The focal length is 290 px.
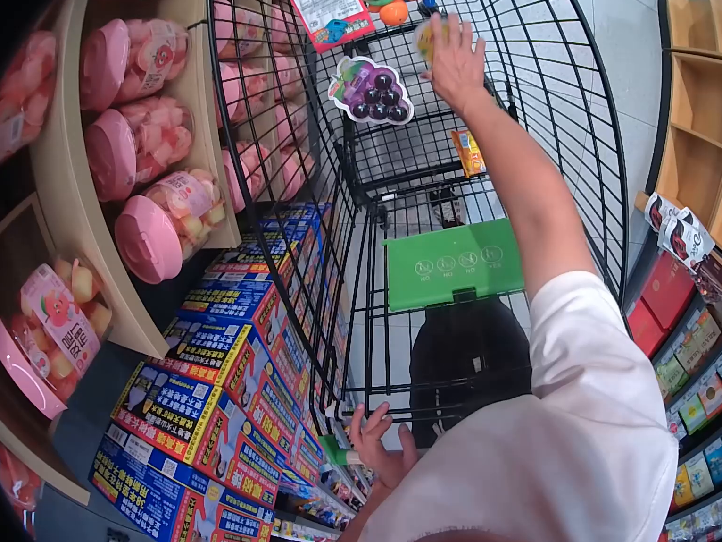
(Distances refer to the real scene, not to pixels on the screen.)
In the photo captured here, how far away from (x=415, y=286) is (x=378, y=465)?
0.983 feet

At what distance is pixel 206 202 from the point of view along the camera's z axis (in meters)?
0.43

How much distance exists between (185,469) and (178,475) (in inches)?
0.61

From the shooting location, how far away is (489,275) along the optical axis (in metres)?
0.45

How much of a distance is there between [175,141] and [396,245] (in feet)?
1.50

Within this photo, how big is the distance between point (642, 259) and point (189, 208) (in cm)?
169.4

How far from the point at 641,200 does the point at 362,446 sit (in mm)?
1392

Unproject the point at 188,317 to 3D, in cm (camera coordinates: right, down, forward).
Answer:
(-37.1, 9.4, 53.3)

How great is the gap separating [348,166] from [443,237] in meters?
0.29

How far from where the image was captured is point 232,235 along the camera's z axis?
541mm

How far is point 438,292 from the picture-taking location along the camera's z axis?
0.47 m

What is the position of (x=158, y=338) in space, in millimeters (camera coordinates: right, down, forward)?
(-297, 92, 338)

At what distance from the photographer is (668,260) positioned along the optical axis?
0.71m

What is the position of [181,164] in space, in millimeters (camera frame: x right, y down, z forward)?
(-339, -196, 439)

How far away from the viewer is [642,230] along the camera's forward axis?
2.788ft

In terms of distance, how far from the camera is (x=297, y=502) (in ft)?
3.41

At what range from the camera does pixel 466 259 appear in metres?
0.48

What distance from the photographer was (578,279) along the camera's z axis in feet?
0.62
